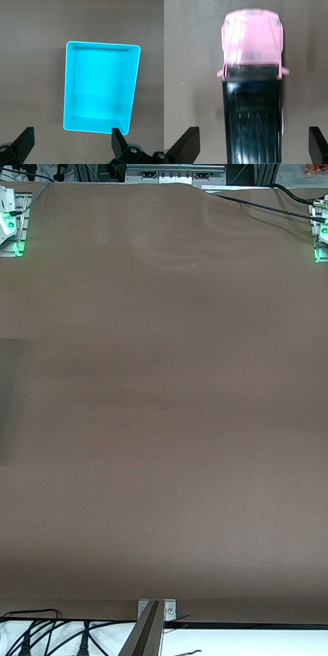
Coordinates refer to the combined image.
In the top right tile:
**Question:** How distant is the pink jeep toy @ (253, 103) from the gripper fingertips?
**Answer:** Roughly 0.033 meters.

